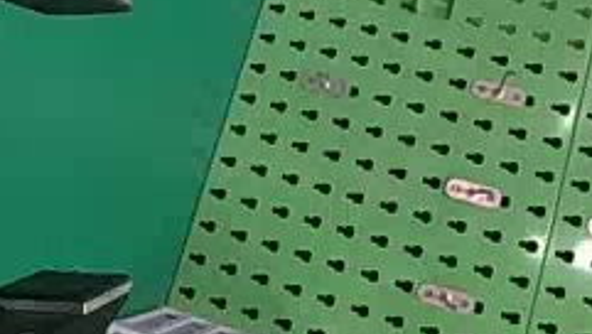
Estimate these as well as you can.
From where the picture was taken, the point at (x=497, y=131) is about 728 millimeters away.
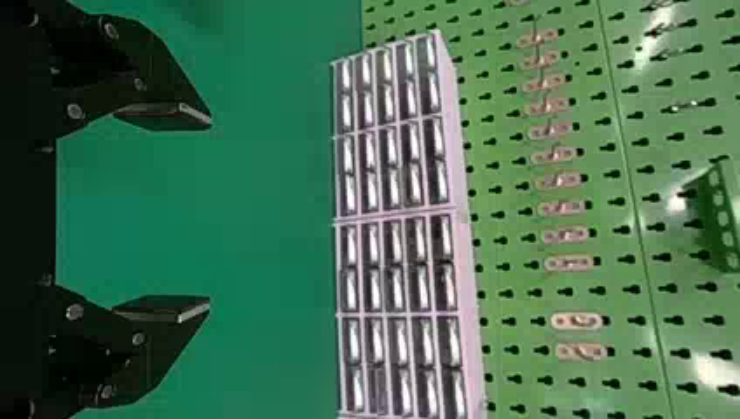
From where the picture was taken, the point at (x=252, y=323) is about 478 millimeters away.
